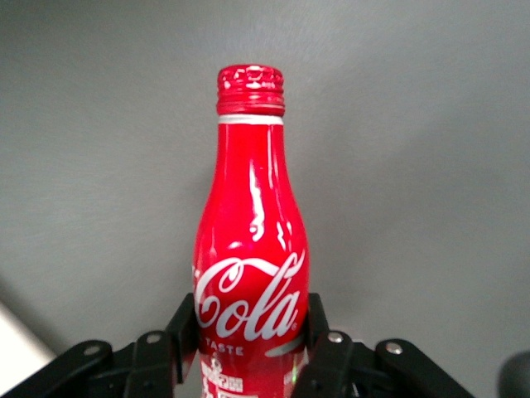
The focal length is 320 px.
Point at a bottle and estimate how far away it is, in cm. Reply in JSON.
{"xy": [251, 240], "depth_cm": 11.5}
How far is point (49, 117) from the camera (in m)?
0.22
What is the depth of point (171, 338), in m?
0.11
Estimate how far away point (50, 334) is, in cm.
24.0
